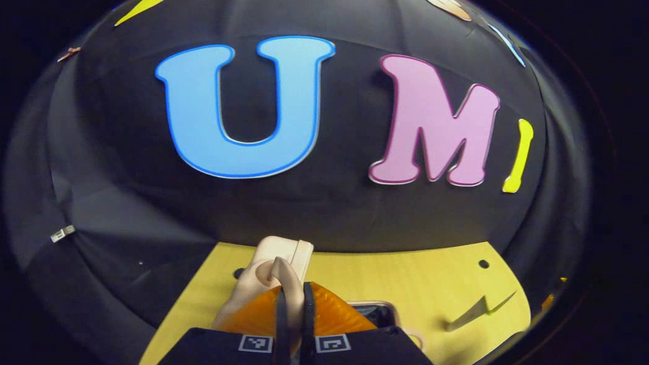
**Question:** is pixel (140, 237) behind pixel (180, 102) depth-wise
**Answer:** yes

**Question:** For this image, determine the depth of pixel (249, 132). A rough figure will do.
**Answer:** 33 centimetres

**Question:** What's the depth to pixel (321, 204)? A rough figure will do.
**Answer:** 44 centimetres

**Question:** Where along the depth axis is pixel (362, 115), counting from the camera? A rough figure will do.
**Answer:** 34 centimetres

